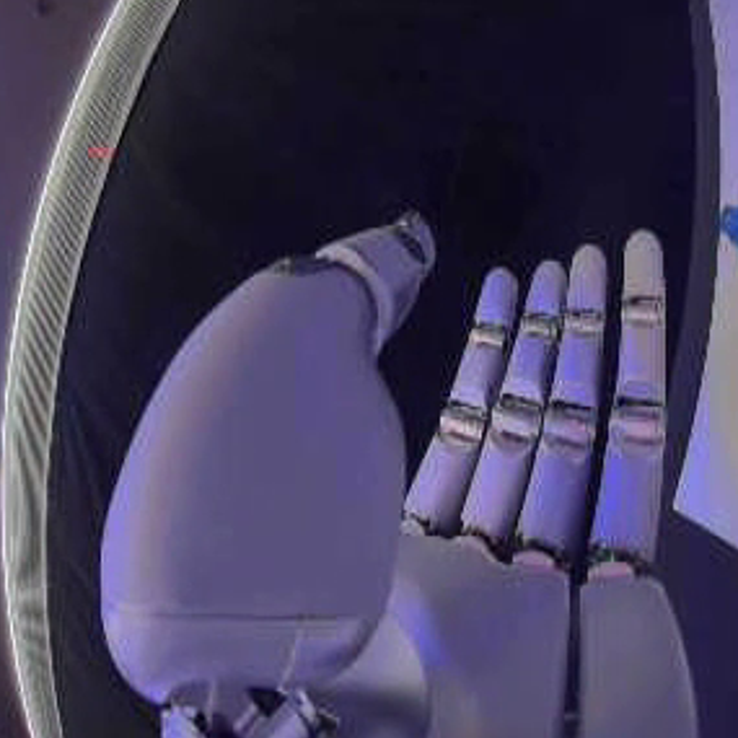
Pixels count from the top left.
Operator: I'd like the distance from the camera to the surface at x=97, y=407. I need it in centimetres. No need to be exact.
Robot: 74 centimetres
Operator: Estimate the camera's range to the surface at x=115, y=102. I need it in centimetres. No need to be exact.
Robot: 84 centimetres
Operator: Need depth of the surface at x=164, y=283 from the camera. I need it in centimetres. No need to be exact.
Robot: 67 centimetres
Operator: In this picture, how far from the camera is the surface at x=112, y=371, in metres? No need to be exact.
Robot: 0.72 metres
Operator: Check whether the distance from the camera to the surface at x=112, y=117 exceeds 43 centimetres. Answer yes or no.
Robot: Yes
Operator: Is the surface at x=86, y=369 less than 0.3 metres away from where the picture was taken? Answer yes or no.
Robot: No
